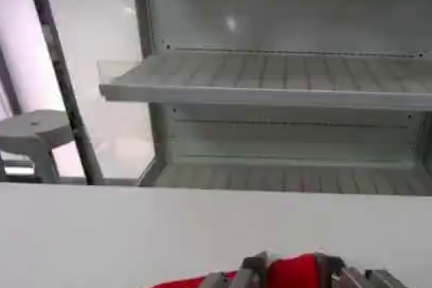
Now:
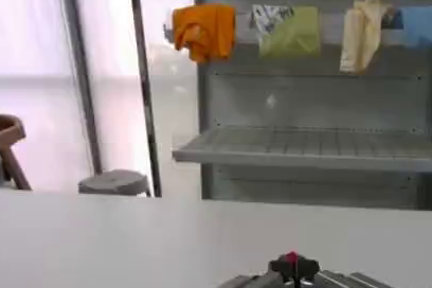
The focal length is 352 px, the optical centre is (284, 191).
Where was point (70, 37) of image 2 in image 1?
out of view
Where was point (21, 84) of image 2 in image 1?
out of view
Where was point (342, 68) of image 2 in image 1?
out of view
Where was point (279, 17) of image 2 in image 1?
out of view
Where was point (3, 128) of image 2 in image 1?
out of view
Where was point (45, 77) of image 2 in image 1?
out of view
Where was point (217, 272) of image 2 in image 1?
out of view
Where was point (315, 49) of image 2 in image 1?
out of view
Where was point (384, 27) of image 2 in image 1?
out of view
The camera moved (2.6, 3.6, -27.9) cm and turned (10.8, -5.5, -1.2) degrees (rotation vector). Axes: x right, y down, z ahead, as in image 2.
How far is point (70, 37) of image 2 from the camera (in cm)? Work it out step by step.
Match in image 1: out of view, so can't triangulate
Depth ≈ 163.4 cm
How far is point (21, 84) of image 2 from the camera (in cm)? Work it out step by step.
Match in image 1: out of view, so can't triangulate
Depth ≈ 178.4 cm
